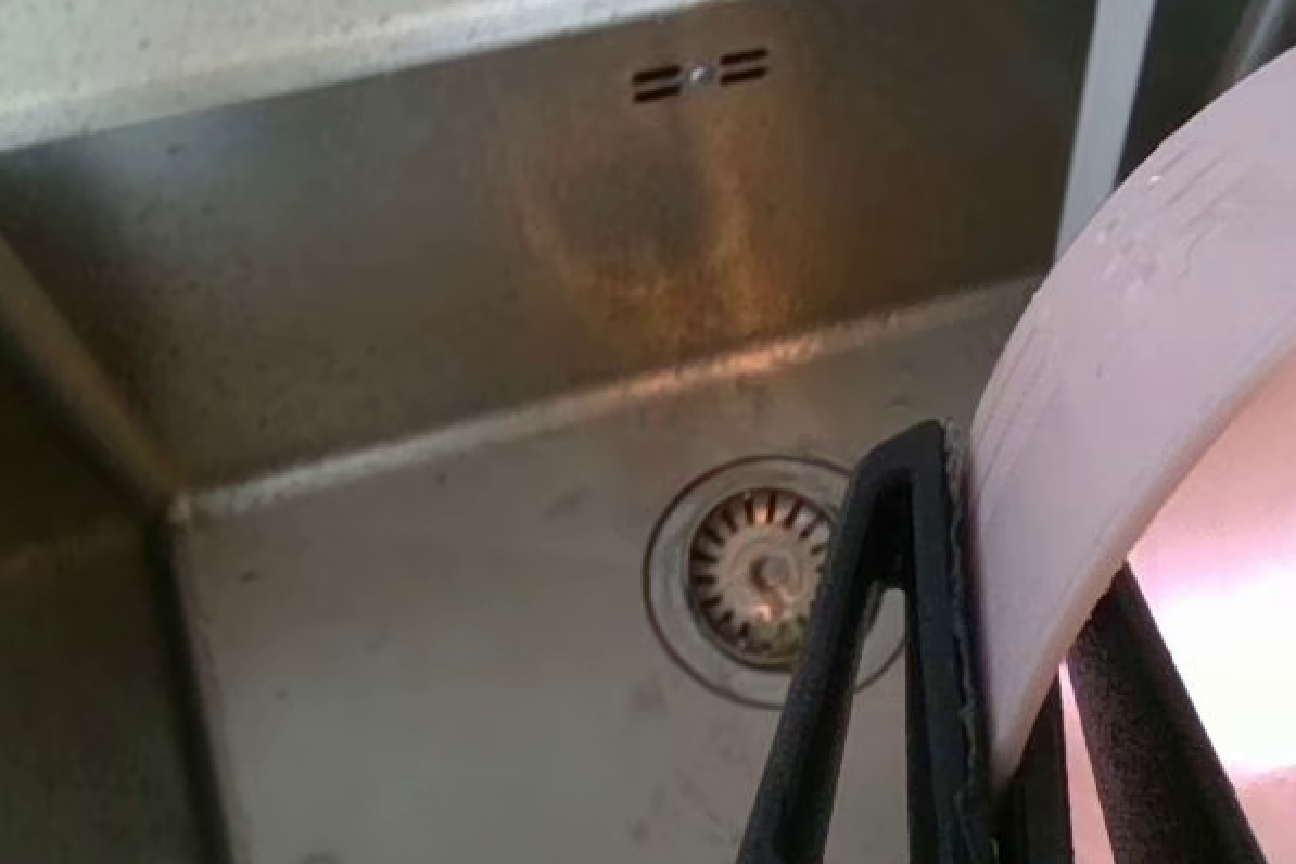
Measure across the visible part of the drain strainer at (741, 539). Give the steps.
True span ≈ 9.7 cm
Opposite edges: (701, 680), (765, 459)
Apparent span = √((765 - 701)² + (680 - 459)²) = 230 px
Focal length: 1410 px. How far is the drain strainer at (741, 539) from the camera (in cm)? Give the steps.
Distance from the camera = focal length × true span / apparent span = 1410 × 9.7 / 230 = 59.5 cm
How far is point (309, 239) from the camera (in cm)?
46.2
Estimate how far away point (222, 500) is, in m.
0.548
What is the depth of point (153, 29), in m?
0.421
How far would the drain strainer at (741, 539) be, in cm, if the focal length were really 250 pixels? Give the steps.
Distance from the camera = focal length × true span / apparent span = 250 × 9.7 / 230 = 10.5 cm
